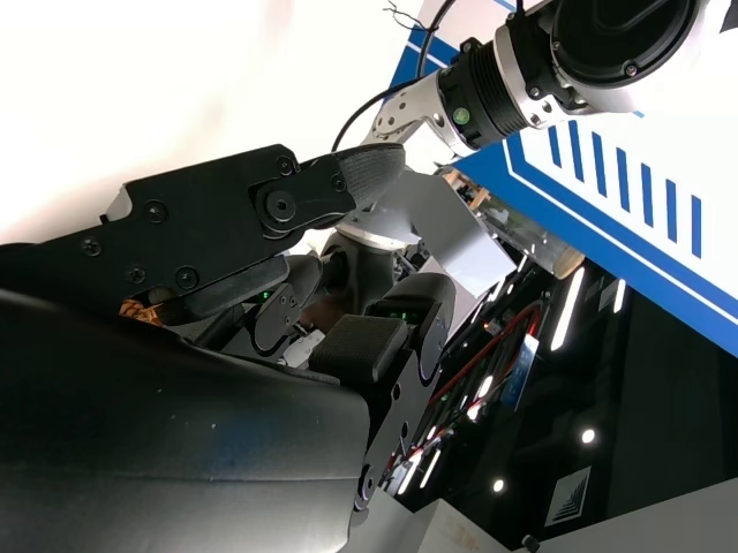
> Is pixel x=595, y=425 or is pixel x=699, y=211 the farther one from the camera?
Pixel x=595, y=425 is the more distant one.
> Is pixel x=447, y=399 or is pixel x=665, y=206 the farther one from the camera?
Pixel x=447, y=399 is the more distant one.
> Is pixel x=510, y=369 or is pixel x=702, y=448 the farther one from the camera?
Pixel x=510, y=369 is the more distant one.
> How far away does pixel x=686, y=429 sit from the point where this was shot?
About 2.52 meters from the camera.
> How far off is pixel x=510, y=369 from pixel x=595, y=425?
Roughly 1.48 meters.
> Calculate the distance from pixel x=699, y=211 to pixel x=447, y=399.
Around 4.45 meters.
